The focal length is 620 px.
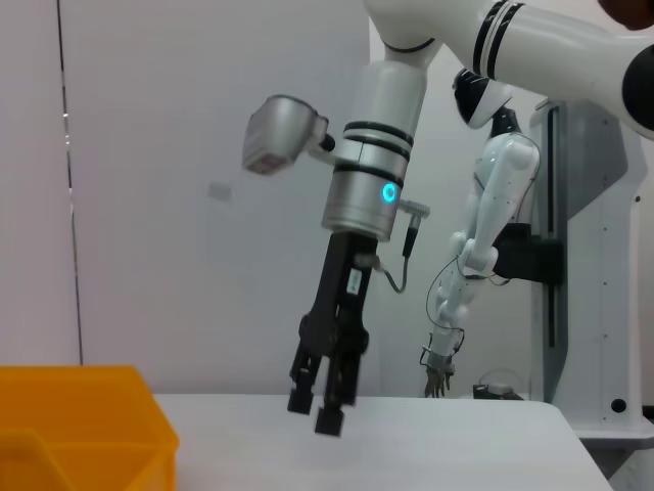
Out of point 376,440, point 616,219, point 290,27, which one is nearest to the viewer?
point 376,440

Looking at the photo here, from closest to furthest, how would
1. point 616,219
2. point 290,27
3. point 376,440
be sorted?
point 376,440 < point 290,27 < point 616,219

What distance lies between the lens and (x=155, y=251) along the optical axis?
82.7 centimetres

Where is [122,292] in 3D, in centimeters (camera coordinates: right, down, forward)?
(-26.4, 5.9, 83.5)

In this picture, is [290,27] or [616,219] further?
[616,219]

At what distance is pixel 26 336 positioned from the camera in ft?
2.40

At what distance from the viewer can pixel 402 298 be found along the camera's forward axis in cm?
264.8

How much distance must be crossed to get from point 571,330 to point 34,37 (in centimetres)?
170.4

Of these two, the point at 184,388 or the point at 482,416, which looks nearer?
the point at 482,416

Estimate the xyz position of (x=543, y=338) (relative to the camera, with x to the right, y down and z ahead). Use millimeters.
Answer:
(714, 289, 2013)

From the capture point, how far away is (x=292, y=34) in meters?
0.79

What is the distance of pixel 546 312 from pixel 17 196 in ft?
5.51

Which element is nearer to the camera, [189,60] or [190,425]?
[190,425]

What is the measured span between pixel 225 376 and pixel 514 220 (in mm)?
1428

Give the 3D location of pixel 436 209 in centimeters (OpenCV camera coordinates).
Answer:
(48.6, -16.3, 260.2)

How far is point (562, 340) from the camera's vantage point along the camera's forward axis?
196.3 centimetres

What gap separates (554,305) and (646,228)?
0.97 meters

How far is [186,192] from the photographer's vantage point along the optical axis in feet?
2.68

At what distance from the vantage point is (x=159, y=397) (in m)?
0.79

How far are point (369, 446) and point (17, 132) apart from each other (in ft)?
1.72

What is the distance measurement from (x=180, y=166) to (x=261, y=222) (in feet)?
0.42

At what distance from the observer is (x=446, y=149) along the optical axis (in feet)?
8.46

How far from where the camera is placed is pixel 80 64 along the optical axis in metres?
0.81
